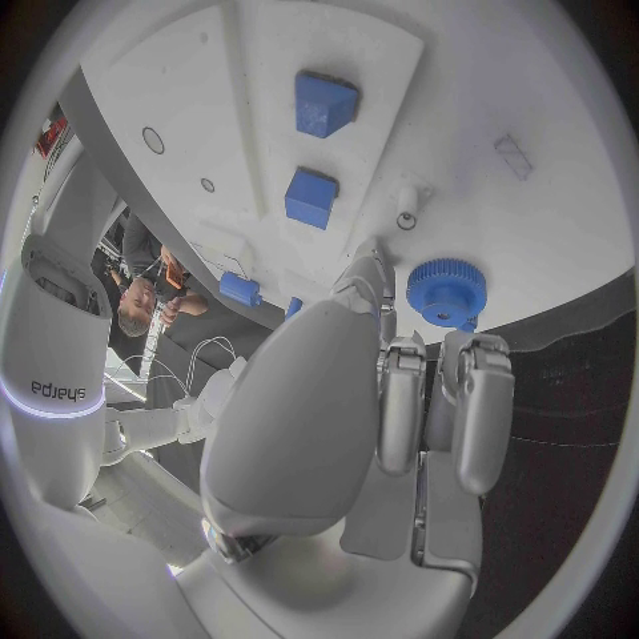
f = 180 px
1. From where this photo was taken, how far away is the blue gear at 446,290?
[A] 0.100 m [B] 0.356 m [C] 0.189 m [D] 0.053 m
A
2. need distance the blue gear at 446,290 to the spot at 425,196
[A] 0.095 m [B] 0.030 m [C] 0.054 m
C
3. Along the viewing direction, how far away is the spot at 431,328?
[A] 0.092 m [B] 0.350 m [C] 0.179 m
C
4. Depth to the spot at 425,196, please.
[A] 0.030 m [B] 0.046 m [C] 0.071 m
C
